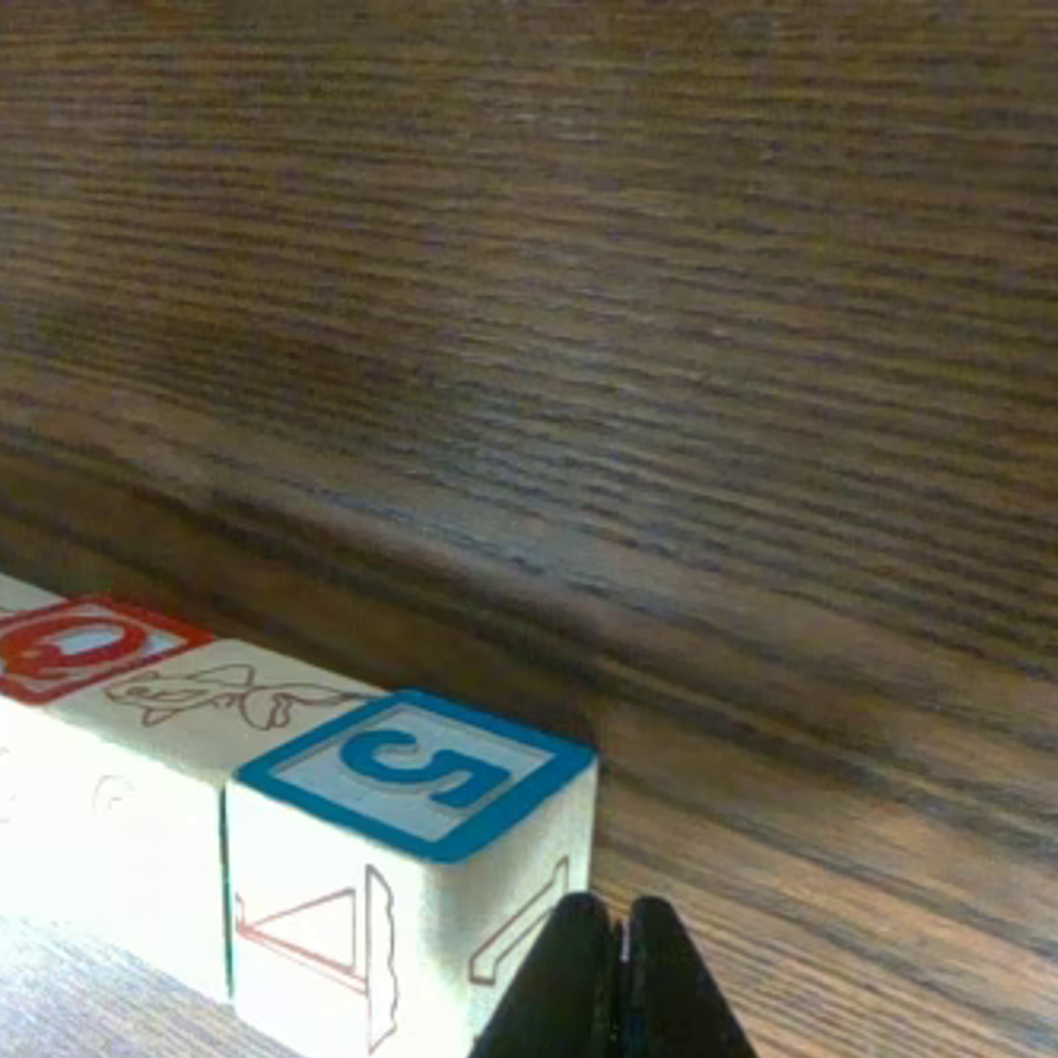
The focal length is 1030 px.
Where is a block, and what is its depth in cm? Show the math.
Location: (405, 821)
Opposite edges: (293, 1044), (475, 712)
Span in the image = sqrt((475 - 293)**2 + (1044 - 712)**2) = 379 px
Actual span ~ 4.1 cm
Distance = focal length * actual span / span in the image = 1030 * 4.1 / 379 = 11.1 cm
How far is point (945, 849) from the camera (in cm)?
10.5
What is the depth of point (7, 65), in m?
0.147
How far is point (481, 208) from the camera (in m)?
0.115
